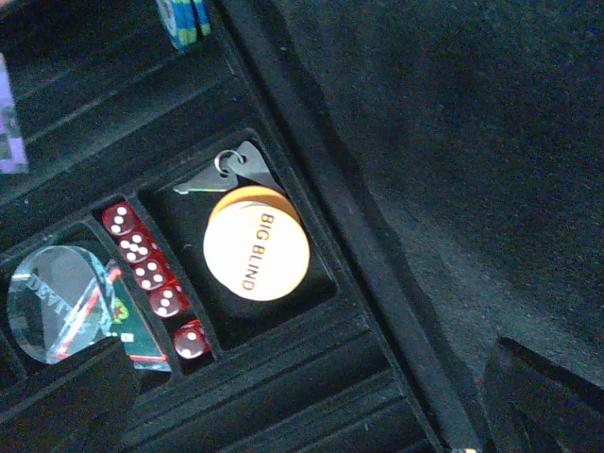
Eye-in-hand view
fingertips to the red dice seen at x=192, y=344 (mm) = 112
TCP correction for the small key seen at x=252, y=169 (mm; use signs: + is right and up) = (-29, 15)
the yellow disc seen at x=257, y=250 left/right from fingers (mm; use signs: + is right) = -24
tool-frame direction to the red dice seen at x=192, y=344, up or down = down
